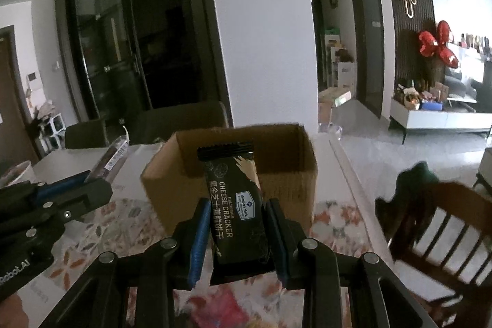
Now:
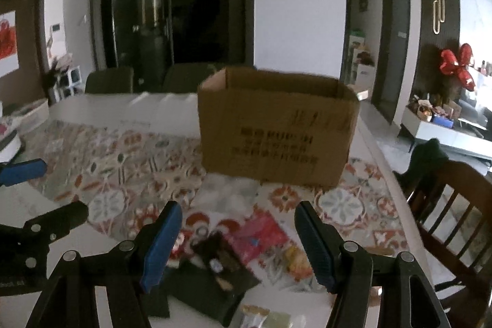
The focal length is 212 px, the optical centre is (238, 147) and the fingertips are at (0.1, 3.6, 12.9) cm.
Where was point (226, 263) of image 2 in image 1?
out of view
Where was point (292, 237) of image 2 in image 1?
[256, 310]
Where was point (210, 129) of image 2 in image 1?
[165, 212]
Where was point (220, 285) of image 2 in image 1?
out of view
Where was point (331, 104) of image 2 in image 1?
[282, 179]
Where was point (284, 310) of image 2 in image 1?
out of view
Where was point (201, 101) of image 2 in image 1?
[148, 188]
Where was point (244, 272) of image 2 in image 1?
out of view
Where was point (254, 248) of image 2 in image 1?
out of view
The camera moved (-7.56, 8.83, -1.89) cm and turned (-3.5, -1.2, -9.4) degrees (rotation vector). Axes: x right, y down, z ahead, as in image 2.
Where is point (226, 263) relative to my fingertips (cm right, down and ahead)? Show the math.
Match in image 1: out of view, so can't triangulate
Depth by eye: about 20.5 cm
Right of the camera: about -1.3 cm
Down from the camera: about 12.6 cm
From the fingertips = (right, down, depth) - fingertips = (-1.3, 12.6, 20.5) - (0.1, 3.6, 12.9) = (-1.4, 9.0, 7.6) cm
Would the fingertips close on that exact spot? no
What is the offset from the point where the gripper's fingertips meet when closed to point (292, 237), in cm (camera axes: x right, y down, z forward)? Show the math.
Match in image 1: (256, 310)
Lens distortion: too large to triangulate
Depth by eye: about 25.2 cm
Right of the camera: about 7.0 cm
Down from the camera: about 11.8 cm
From the fingertips = (right, down, depth) - fingertips = (7.0, 11.8, 25.2) - (0.1, 3.6, 12.9) = (6.9, 8.2, 12.3) cm
Would the fingertips close on that exact spot? no
